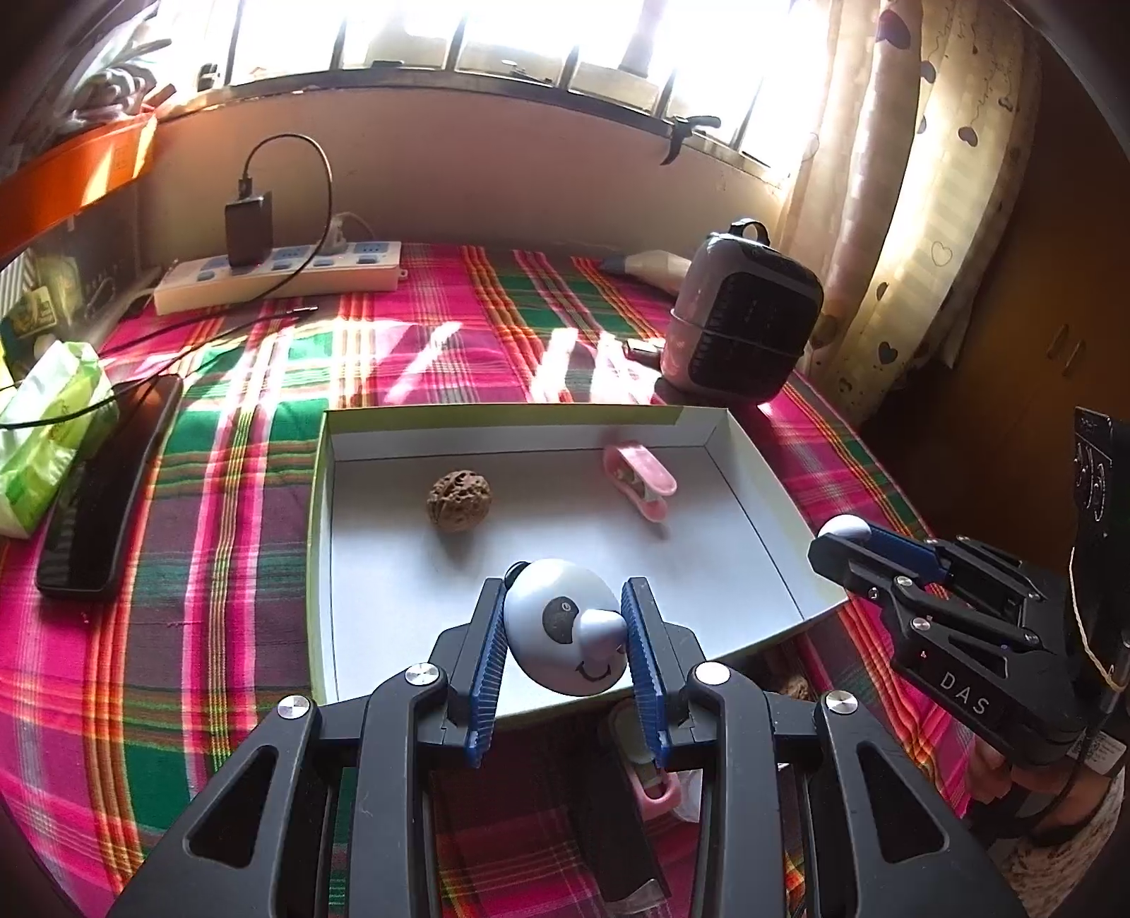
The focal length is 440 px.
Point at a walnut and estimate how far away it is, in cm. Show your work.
Position in the image: (460, 495)
Opposite edges: (427, 500), (491, 500)
Apparent span = 491 - 427 = 64 px
Physical span ~ 2.9 cm
Distance from the camera = focal length * physical span / apparent span = 440 * 2.9 / 64 = 19.9 cm
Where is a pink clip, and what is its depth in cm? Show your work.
Position in the image: (633, 469)
Opposite edges: (611, 445), (667, 505)
Apparent span = sqrt((667 - 611)**2 + (505 - 445)**2) = 82 px
Physical span ~ 4.6 cm
Distance from the camera = focal length * physical span / apparent span = 440 * 4.6 / 82 = 24.7 cm
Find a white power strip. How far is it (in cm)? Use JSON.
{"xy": [366, 265], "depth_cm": 31.9}
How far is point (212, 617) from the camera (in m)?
0.135
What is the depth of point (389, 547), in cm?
18.4
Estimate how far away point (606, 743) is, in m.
0.134
